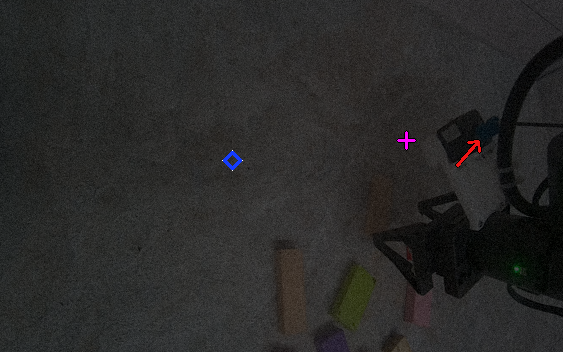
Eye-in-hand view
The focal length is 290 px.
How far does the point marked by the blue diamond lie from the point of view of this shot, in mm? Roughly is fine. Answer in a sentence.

The z-distance from the camera to the point marked by the blue diamond is 294 millimeters.

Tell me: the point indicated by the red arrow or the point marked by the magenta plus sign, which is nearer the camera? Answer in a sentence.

In the comparison between the point indicated by the red arrow and the point marked by the magenta plus sign, the closer to the camera is the point indicated by the red arrow.

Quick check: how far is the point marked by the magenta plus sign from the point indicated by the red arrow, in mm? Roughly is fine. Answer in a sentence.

A string stretched from the point marked by the magenta plus sign to the point indicated by the red arrow would measure 162 millimeters.

